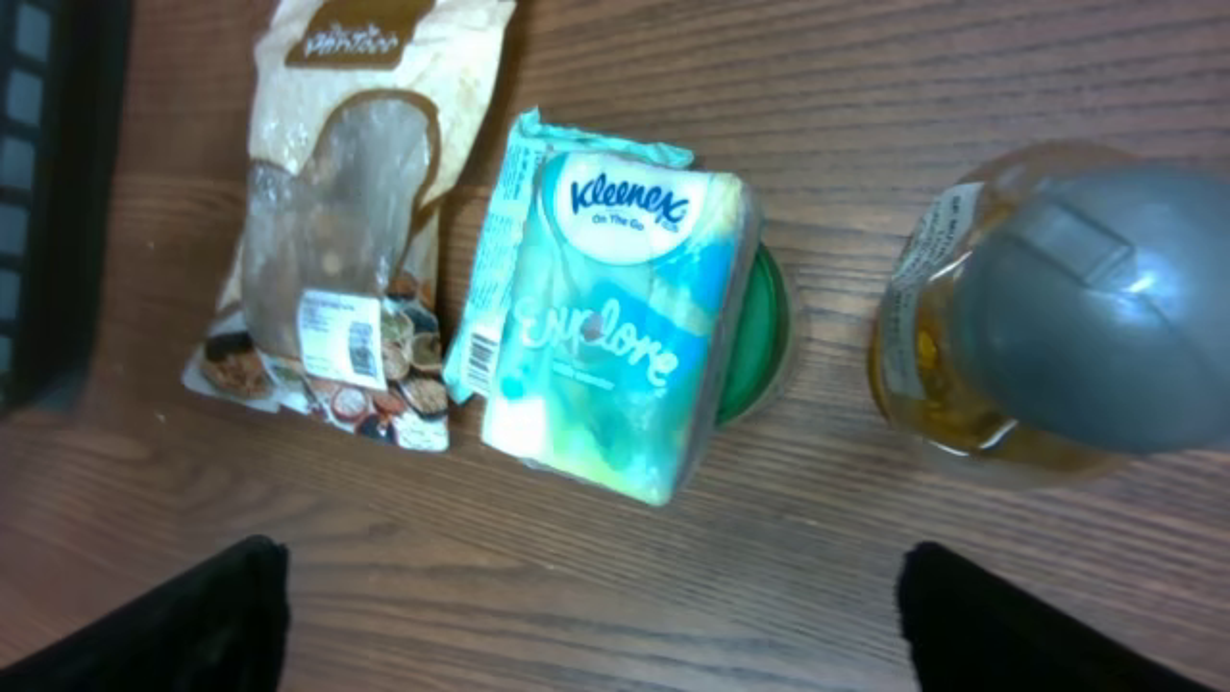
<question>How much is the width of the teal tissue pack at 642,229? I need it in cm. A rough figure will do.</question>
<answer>The estimated width of the teal tissue pack at 642,229 is 5 centimetres.</answer>
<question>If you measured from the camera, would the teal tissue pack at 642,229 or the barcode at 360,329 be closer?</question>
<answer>In the depth comparison of the teal tissue pack at 642,229 and the barcode at 360,329, the closer one is the teal tissue pack.</answer>
